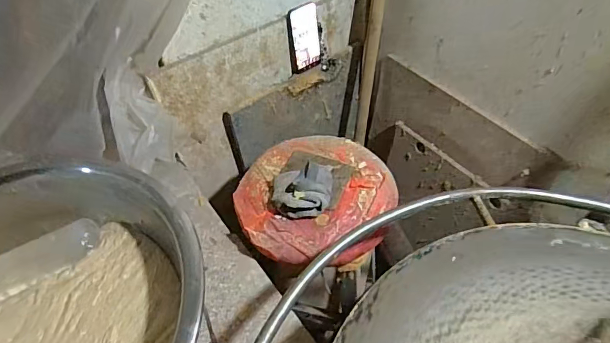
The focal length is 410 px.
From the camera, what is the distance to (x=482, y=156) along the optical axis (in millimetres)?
994

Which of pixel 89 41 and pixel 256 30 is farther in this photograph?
pixel 256 30

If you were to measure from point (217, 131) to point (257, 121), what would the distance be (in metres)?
0.100

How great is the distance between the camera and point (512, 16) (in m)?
0.792

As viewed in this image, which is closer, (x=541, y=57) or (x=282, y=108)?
(x=541, y=57)

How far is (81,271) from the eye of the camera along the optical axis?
28.93 inches

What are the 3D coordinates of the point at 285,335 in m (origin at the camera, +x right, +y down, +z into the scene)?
(-0.033, 0.281, 0.701)

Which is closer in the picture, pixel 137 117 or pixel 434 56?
pixel 137 117

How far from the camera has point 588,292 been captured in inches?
20.55

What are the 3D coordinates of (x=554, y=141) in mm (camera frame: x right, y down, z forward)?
(513, -62, 841)

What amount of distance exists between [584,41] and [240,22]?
2.204 ft

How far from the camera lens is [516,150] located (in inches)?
36.15

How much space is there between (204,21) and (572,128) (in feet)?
2.521

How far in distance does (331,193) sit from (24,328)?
574mm

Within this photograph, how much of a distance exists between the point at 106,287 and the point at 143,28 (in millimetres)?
469

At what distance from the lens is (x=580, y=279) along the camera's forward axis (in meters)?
0.539

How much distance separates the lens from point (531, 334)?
0.489 meters

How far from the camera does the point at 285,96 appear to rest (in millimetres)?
1034

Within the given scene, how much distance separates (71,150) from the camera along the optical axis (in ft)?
2.586

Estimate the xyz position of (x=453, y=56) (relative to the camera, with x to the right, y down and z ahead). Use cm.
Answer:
(34.2, -26.5, 94.3)

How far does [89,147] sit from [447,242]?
67.2 centimetres

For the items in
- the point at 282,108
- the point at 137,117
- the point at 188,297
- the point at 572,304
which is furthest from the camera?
the point at 282,108

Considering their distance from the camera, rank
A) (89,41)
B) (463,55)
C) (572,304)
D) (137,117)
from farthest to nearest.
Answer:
(463,55)
(137,117)
(89,41)
(572,304)
